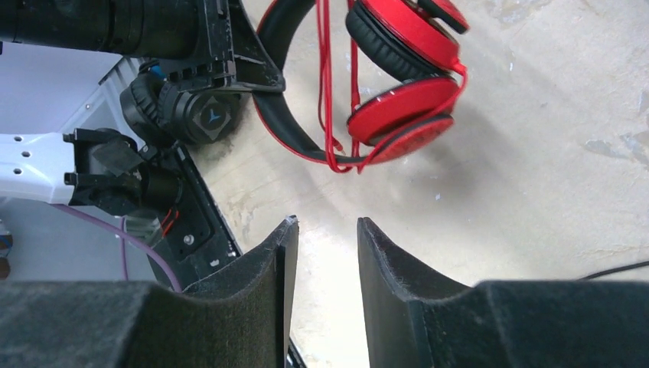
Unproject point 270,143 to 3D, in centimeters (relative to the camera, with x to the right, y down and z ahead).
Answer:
(-8.1, -6.1, 44.6)

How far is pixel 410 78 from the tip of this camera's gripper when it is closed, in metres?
0.12

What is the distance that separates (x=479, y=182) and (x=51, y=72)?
0.68 m

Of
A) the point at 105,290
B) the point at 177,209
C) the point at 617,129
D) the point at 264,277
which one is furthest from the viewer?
the point at 177,209

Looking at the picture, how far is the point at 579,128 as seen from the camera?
0.31 m

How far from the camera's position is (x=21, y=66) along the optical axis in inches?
20.30

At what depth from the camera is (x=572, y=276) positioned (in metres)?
0.29

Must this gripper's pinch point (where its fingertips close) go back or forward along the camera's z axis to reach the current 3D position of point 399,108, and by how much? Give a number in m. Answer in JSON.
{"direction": "forward", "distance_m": 0.075}

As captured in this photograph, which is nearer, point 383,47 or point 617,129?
point 383,47

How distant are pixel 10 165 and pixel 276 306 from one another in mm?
360

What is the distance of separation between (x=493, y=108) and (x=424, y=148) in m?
0.08

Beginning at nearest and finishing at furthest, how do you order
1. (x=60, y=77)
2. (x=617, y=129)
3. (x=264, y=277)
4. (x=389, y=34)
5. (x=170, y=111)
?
1. (x=264, y=277)
2. (x=389, y=34)
3. (x=617, y=129)
4. (x=170, y=111)
5. (x=60, y=77)

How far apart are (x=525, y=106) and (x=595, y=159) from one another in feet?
0.26

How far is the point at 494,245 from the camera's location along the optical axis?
0.32 m

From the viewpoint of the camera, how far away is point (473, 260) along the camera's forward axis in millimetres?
328

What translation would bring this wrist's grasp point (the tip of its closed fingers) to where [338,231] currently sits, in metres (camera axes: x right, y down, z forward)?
(0.011, 0.034, 0.237)

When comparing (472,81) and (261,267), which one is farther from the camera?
(472,81)

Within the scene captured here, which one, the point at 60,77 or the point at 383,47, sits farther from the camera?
the point at 60,77

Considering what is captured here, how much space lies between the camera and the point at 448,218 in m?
0.34

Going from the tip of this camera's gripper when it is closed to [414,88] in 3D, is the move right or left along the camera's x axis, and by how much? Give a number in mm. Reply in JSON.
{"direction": "right", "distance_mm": 56}

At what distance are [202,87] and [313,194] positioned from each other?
19.3 centimetres

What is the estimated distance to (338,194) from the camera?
395 mm

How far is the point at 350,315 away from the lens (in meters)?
0.36

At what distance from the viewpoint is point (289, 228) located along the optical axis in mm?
128

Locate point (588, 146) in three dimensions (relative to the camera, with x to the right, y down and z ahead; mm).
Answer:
(241, -40, 308)

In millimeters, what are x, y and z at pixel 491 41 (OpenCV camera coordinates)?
(175, -162, 359)

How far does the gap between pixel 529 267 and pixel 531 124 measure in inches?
5.50
